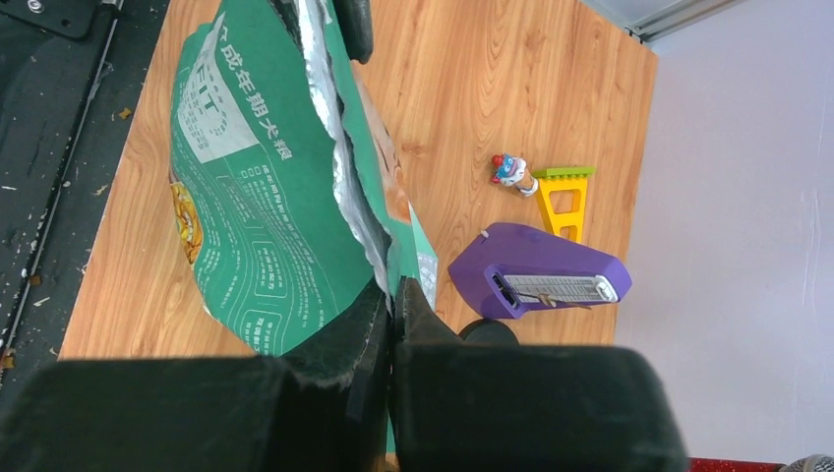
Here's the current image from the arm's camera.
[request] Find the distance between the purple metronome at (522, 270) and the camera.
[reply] ~46.2 centimetres
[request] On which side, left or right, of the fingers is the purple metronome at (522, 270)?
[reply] Right
